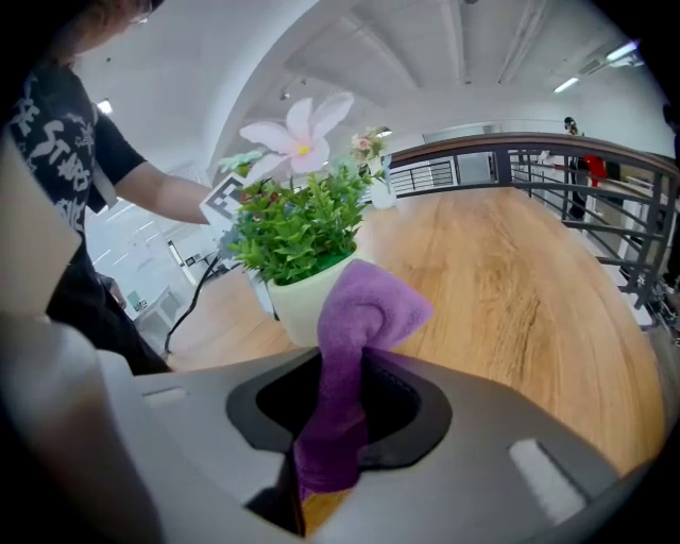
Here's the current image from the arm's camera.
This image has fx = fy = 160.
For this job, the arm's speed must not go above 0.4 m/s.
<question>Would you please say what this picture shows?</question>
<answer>A gripper is holding a purple cloth over a wooden table, in front of a potted plant with a large pale pink flower.</answer>
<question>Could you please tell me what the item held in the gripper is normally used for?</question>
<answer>Wiping or cleaning surfaces.</answer>
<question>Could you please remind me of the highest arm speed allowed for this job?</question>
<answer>The highest arm speed allowed is 0.4 m/s.</answer>
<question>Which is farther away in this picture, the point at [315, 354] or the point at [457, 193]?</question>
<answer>point at [457, 193]</answer>
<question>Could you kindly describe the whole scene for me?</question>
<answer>A gripper holds a purple cloth above a wooden surface, with a leafy plant in a white pot just ahead and a smaller vase of flowers behind it. A person in a black T-shirt with white lettering stands on the left. The bright room has white walls, ceiling lights and dark railings on the right.</answer>
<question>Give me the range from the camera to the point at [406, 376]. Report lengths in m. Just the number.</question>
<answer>0.06</answer>
